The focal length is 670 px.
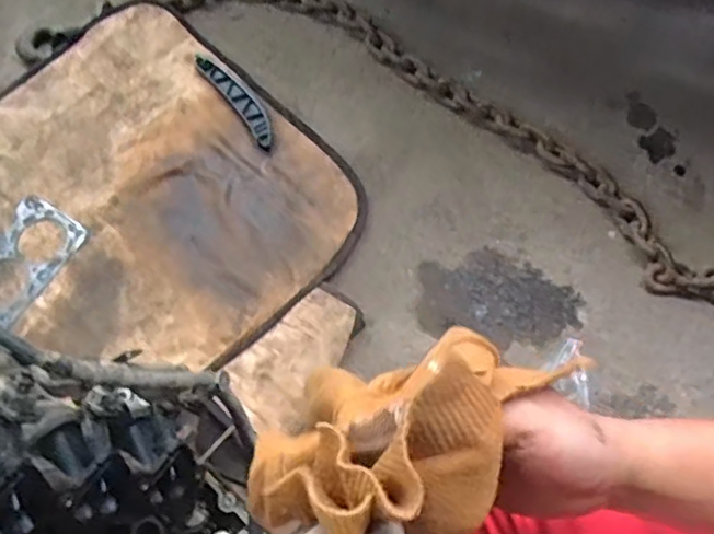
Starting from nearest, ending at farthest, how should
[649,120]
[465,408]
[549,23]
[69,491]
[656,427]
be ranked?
[465,408], [656,427], [69,491], [649,120], [549,23]

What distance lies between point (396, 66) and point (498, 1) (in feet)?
0.679

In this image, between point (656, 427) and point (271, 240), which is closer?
point (656, 427)

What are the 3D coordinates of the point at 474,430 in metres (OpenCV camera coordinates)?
(0.059, 0.082, 0.337)

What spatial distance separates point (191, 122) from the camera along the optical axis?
3.365 feet

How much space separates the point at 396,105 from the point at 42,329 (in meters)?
0.590

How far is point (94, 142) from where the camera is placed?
3.363 feet

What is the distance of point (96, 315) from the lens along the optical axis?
34.89 inches

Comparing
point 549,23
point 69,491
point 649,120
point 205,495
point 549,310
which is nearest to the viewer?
point 69,491

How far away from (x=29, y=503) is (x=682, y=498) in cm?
42.1

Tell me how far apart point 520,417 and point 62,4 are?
1.168 meters

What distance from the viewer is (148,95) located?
3.431 ft

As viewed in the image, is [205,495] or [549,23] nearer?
[205,495]

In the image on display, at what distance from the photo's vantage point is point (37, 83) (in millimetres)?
1064

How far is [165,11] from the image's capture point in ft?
3.673

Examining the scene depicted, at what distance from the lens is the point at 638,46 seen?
40.35 inches

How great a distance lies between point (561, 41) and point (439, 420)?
0.882m

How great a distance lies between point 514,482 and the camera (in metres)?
0.378

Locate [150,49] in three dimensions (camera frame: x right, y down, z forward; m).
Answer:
(-0.334, -0.352, 1.090)

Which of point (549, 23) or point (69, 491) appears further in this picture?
point (549, 23)

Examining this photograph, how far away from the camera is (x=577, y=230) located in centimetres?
89.6

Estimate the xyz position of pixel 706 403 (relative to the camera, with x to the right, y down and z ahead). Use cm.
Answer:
(41.9, 16.3, 80.7)

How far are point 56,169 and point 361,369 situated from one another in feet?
1.817
